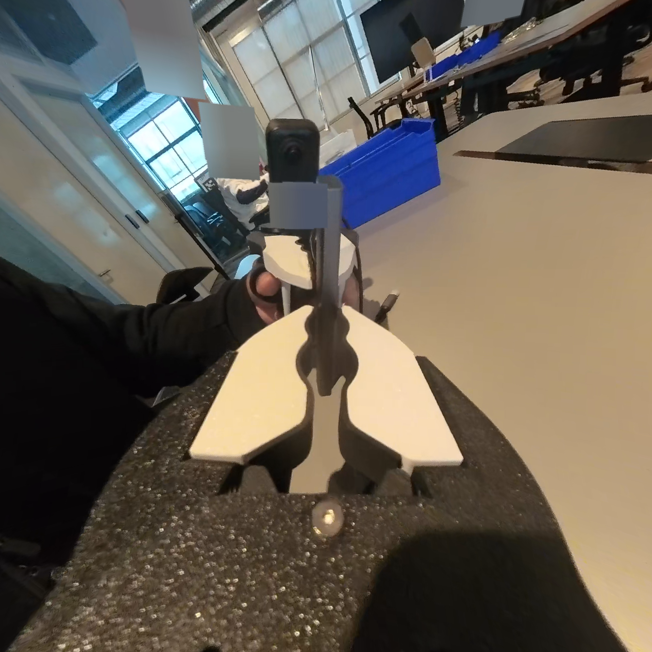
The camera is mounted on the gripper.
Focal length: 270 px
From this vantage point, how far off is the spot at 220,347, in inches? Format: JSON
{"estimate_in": 14.1}
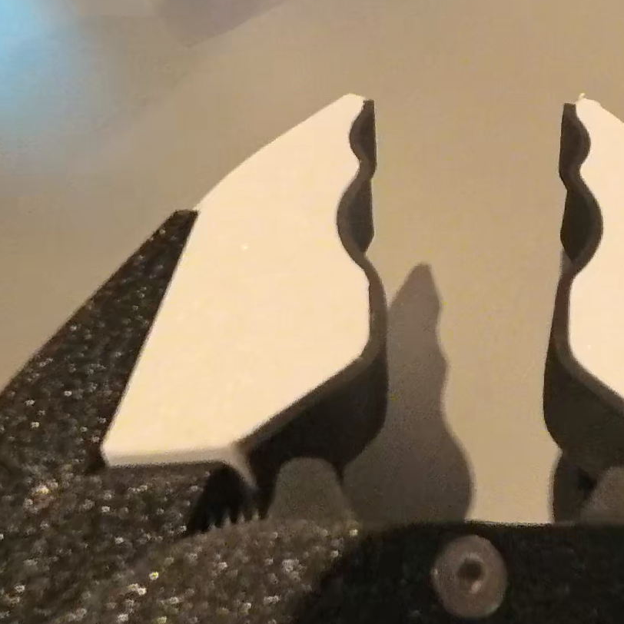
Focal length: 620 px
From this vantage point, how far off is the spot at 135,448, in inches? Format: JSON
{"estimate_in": 2.9}
